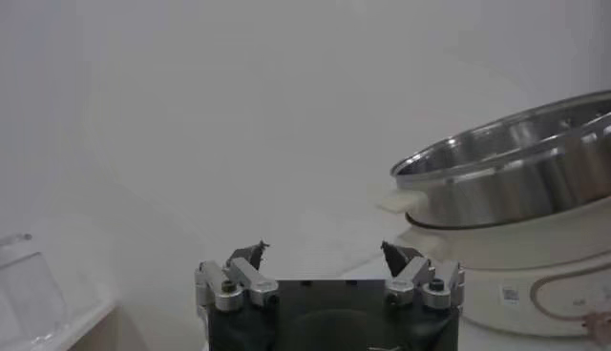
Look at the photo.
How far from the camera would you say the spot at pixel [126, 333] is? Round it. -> Roughly 28 inches from the viewpoint.
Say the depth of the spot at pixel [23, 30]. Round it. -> Close to 22 inches.
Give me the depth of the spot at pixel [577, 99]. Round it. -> Estimated at 17 inches.
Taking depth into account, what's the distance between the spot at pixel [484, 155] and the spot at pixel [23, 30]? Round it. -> I'd say 34 inches.
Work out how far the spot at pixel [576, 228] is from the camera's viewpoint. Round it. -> Somewhere near 12 inches.
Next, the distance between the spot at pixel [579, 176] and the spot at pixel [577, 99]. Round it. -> Best guess: 9 inches.
